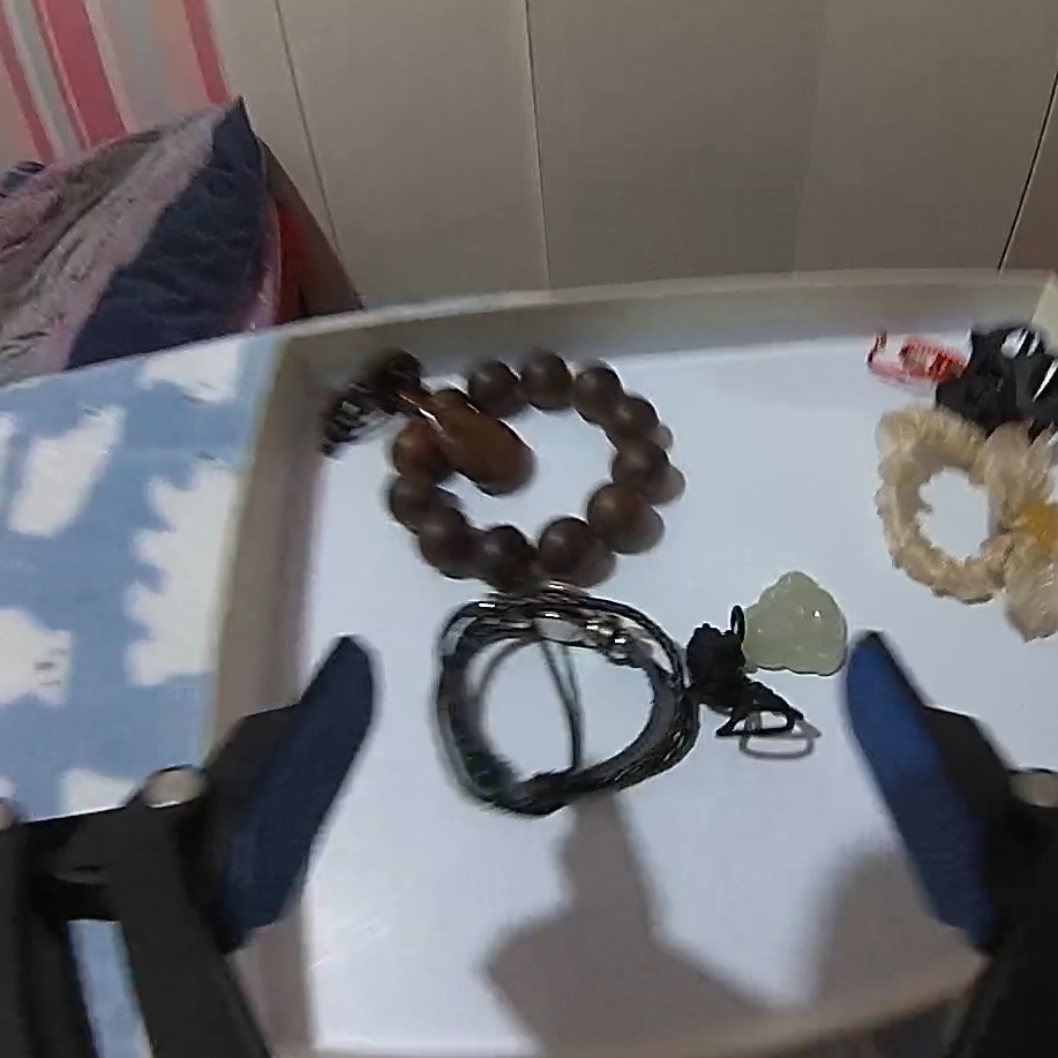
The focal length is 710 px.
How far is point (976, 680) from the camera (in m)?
0.195
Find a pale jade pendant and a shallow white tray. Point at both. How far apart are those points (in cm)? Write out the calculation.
Pale jade pendant: at (793, 642), depth ~ 19.7 cm
Shallow white tray: at (259, 533), depth ~ 20.6 cm
Gap across the image ~ 16.7 cm
Depth gap = 20.6 - 19.7 = 0.9 cm
Total distance = sqrt(gap across the image**2 + depth gap**2) = sqrt(16.7**2 + 0.9**2) = 16.7 cm
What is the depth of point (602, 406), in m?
0.244
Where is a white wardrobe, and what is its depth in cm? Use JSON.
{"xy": [665, 14], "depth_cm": 78.6}
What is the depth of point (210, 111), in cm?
106.3
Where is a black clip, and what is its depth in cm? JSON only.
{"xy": [1008, 389], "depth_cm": 22.7}
